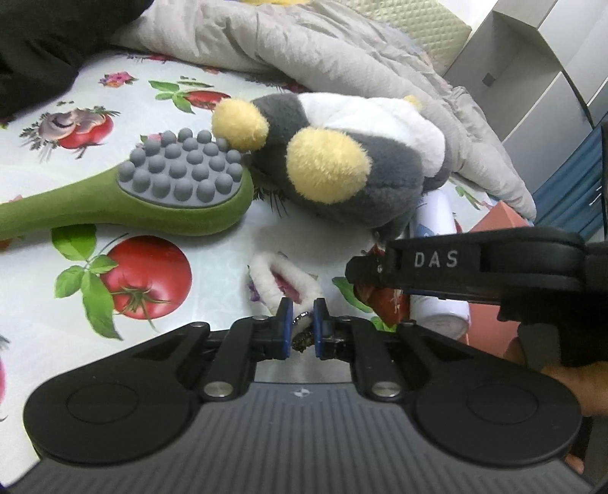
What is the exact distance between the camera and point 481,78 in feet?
4.913

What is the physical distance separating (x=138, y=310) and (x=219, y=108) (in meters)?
0.171

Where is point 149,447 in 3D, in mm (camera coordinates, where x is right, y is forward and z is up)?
(-28, 36, -38)

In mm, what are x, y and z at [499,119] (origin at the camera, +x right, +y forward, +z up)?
(1335, 1460, 817)

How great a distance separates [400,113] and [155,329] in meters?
0.323

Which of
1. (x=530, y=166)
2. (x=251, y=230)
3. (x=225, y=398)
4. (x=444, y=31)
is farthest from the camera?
(x=530, y=166)

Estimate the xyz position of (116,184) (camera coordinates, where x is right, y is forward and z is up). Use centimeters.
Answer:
(-13.3, 16.9, 4.0)

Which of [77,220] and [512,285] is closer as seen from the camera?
[512,285]

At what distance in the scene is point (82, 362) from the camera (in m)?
0.123

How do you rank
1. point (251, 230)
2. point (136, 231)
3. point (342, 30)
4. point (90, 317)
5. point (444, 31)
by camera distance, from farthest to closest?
point (444, 31), point (342, 30), point (251, 230), point (136, 231), point (90, 317)

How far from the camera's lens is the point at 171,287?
183 mm

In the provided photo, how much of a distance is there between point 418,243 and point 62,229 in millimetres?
240

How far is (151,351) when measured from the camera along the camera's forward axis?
7.3cm

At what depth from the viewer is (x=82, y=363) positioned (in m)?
0.123

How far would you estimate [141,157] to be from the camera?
17.9 centimetres

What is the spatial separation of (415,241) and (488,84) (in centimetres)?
224.0

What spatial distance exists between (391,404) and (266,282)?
0.124m

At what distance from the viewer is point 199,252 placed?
0.681 ft

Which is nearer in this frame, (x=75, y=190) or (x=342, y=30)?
(x=75, y=190)

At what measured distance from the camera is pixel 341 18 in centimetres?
69.3

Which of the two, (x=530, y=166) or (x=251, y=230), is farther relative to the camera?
(x=530, y=166)

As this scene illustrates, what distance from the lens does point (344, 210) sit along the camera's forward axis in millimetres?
200

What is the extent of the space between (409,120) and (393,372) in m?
0.304
